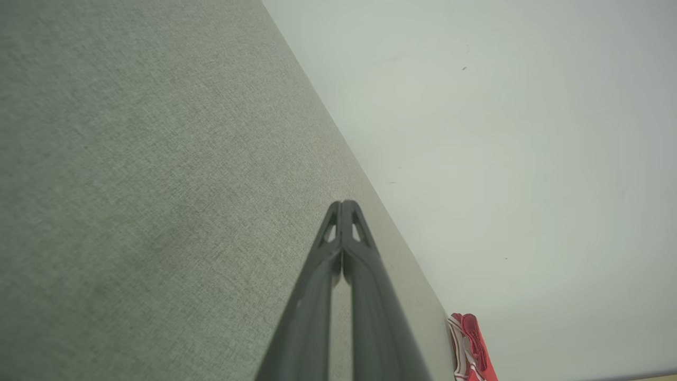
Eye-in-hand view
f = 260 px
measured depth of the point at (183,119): 19.2 cm
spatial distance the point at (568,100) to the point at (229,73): 66.9 cm
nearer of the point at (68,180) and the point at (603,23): The point at (68,180)
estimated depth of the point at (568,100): 52.9 cm
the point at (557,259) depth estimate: 73.3 cm
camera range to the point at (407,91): 56.7 cm
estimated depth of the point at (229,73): 26.8 cm
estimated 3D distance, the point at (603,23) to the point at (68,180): 79.4 cm
